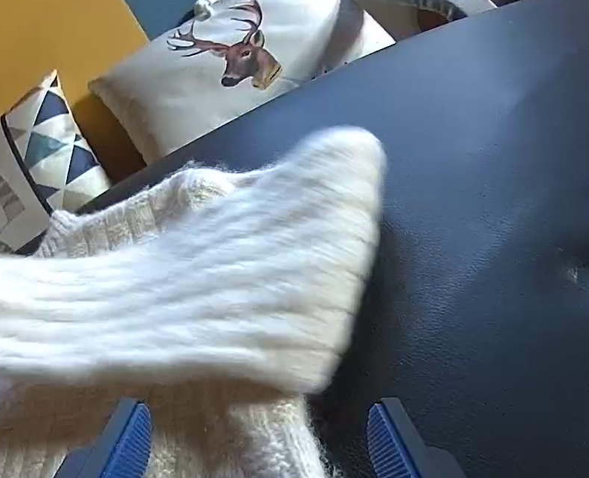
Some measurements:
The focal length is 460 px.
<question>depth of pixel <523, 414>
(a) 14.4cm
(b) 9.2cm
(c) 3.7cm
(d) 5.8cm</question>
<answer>a</answer>
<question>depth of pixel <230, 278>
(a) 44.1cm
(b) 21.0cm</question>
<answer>b</answer>
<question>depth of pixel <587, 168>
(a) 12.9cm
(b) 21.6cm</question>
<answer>b</answer>
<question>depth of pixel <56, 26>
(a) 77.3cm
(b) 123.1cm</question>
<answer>a</answer>
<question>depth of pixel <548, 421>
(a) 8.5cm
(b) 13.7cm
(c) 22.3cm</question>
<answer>b</answer>
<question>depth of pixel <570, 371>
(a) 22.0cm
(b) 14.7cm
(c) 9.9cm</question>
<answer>b</answer>
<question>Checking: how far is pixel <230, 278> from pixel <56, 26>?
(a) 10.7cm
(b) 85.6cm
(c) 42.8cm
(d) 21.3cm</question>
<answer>b</answer>
